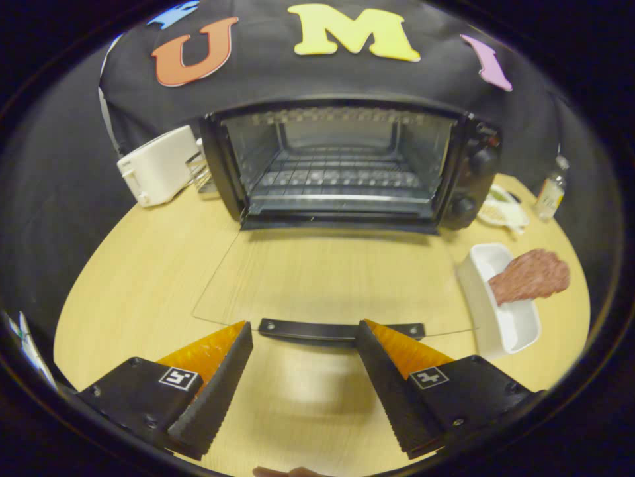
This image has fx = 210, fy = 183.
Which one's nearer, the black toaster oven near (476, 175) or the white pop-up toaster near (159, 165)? The black toaster oven.
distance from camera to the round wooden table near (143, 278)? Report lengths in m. Around 0.249 metres.
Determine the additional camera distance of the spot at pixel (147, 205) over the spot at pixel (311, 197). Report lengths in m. Around 0.116 metres.
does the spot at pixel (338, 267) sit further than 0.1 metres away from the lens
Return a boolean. True
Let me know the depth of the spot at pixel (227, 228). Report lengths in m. Around 0.330 metres.
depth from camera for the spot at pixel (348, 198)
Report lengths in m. Around 0.278 metres.
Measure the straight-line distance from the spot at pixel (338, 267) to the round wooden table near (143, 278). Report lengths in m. Around 0.306 metres.
